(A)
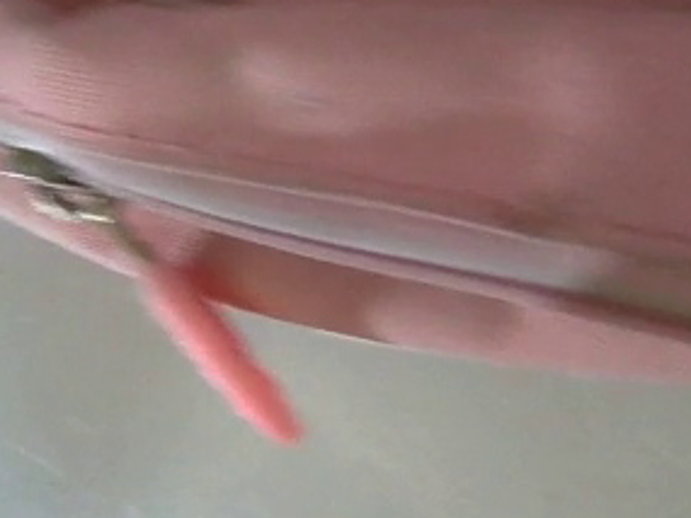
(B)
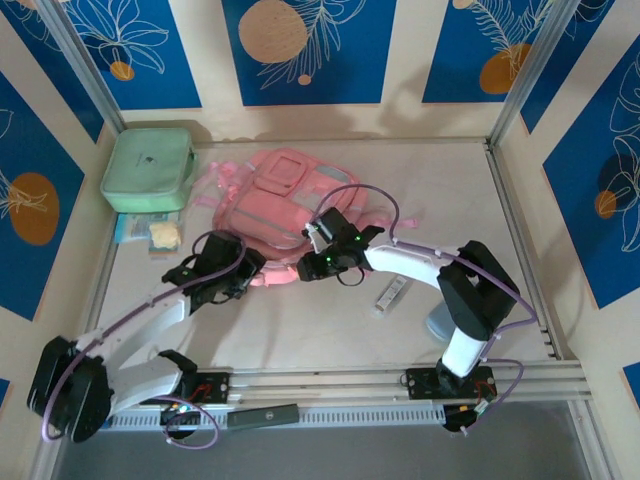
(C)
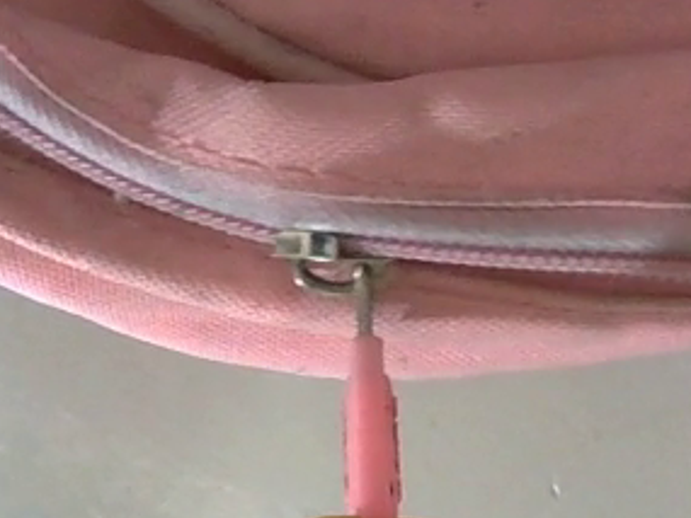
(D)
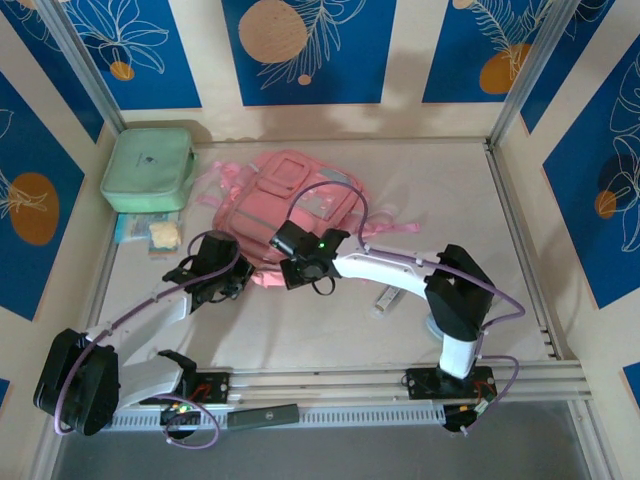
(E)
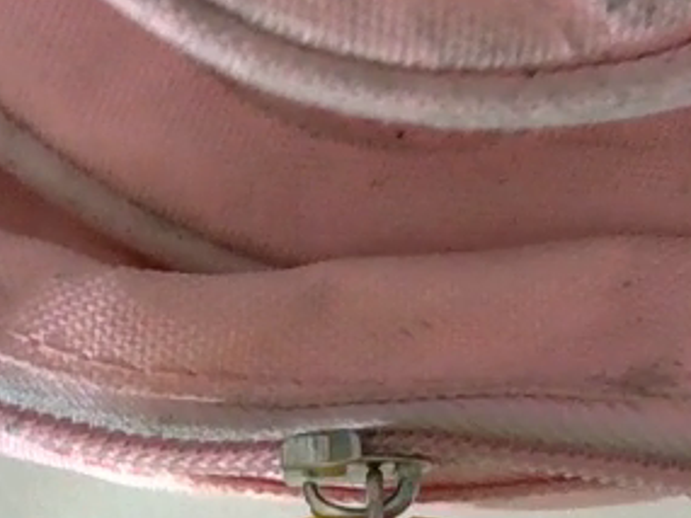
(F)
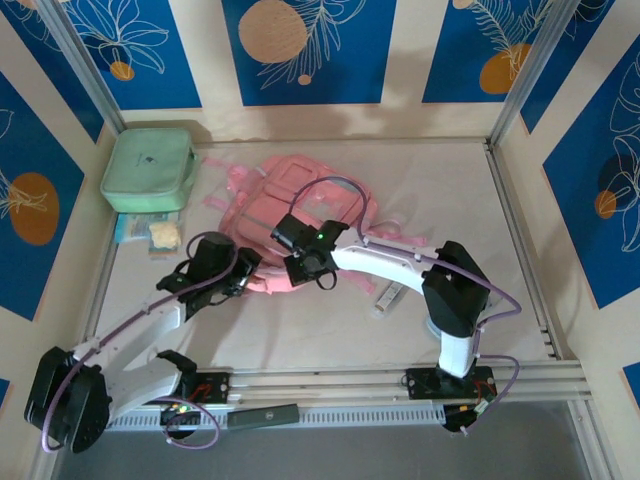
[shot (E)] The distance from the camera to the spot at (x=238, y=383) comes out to 10.7 cm.
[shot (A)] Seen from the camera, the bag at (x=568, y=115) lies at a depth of 9.1 cm.
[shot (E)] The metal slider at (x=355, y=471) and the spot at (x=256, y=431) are 1.2 cm apart.
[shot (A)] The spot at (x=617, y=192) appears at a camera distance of 9.0 cm.
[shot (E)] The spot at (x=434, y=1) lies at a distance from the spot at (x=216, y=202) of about 3.9 cm.
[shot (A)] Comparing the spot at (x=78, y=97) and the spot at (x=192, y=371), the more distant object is the spot at (x=192, y=371).
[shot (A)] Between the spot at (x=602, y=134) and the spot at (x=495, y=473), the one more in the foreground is the spot at (x=602, y=134).
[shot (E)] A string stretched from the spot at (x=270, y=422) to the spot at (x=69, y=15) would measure 5.9 cm.
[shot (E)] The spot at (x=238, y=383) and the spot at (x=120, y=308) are 1.7 cm apart.
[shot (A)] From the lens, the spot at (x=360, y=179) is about 9.6 cm away.
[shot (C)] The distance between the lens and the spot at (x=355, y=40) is 12.3 cm.
